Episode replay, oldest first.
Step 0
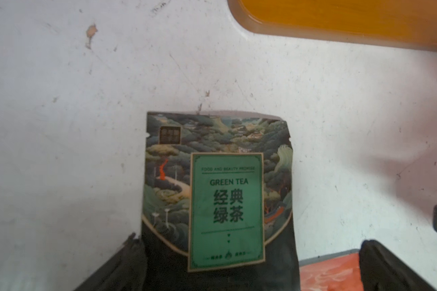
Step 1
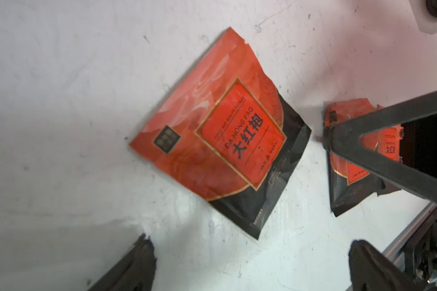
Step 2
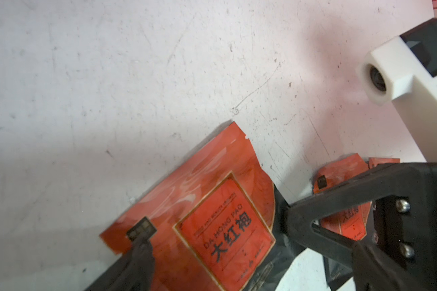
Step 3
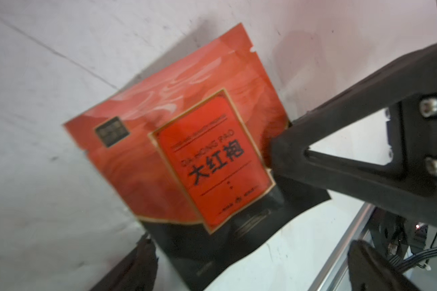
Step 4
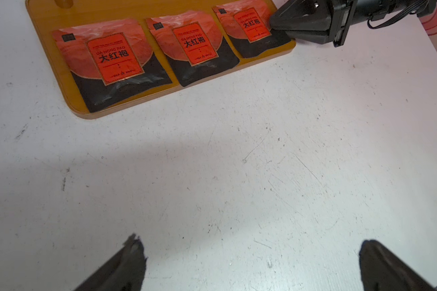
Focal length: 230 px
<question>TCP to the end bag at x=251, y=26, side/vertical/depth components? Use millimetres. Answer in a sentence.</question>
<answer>The end bag at x=251, y=26 is 0 millimeters to the left, 62 millimeters up and 281 millimeters forward.</answer>
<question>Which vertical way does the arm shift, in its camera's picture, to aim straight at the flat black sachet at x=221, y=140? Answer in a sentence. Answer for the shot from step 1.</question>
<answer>Go up.</answer>
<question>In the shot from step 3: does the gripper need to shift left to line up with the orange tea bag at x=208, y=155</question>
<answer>yes</answer>
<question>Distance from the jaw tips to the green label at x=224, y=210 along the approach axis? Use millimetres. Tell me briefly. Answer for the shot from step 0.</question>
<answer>19 millimeters.</answer>
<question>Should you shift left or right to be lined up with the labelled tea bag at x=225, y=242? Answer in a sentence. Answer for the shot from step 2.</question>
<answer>Pretty sure it's left.</answer>
